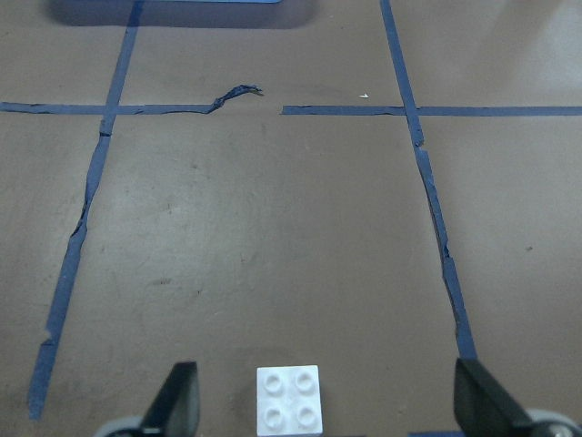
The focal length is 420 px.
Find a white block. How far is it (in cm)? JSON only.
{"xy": [287, 391], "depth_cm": 21.3}
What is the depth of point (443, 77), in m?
0.369
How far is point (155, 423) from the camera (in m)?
0.110
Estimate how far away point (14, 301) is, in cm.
25.3
